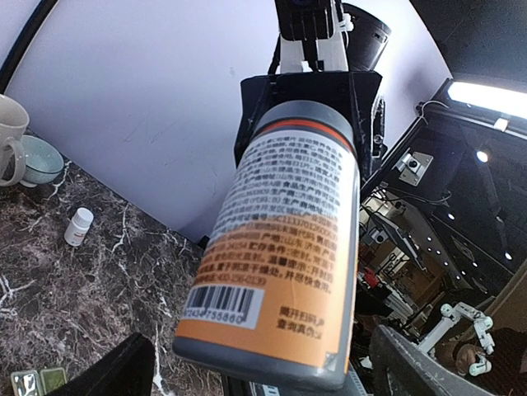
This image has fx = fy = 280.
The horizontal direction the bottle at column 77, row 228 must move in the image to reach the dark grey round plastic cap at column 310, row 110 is right.
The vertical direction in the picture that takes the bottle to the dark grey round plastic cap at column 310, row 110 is up.
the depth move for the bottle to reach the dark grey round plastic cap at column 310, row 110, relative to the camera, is closer
